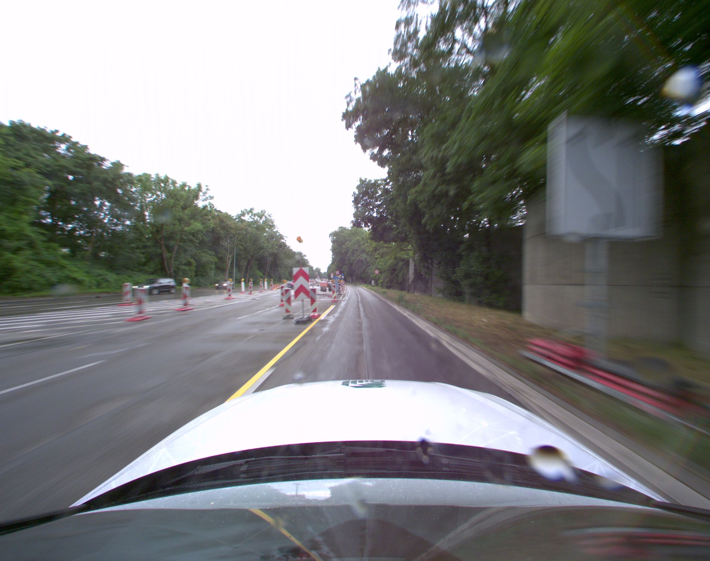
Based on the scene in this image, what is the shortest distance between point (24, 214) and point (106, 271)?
9435 mm

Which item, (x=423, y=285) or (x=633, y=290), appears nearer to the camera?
(x=633, y=290)

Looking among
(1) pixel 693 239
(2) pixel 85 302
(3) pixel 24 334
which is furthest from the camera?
(2) pixel 85 302

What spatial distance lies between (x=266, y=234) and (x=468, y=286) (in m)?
55.6

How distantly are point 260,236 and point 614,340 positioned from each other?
56.1m

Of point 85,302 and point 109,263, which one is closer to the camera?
point 85,302

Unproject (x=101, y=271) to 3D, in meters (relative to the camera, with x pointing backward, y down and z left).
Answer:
(-26.41, -0.72, 25.68)

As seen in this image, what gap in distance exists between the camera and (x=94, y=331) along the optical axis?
8131 mm

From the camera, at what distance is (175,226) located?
33.1m

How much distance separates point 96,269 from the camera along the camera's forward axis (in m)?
27.9

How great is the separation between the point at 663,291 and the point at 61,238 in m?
43.3

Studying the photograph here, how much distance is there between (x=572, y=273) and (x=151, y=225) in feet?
138

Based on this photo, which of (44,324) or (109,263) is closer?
(44,324)

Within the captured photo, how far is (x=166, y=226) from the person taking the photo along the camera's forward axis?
32.5m

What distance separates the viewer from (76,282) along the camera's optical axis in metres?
23.5

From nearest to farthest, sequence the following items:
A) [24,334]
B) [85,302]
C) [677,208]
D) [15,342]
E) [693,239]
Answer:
1. [693,239]
2. [677,208]
3. [15,342]
4. [24,334]
5. [85,302]

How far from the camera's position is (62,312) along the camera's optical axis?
478 inches

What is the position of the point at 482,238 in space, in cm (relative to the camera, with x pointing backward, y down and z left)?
(-1280, -194, -590)

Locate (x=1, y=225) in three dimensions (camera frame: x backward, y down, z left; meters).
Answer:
(-19.02, -3.76, 25.66)

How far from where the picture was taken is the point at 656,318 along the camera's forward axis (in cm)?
577

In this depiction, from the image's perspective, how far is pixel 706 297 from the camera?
15.4 feet

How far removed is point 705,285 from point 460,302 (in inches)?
426

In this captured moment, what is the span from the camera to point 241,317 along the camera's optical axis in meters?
11.3
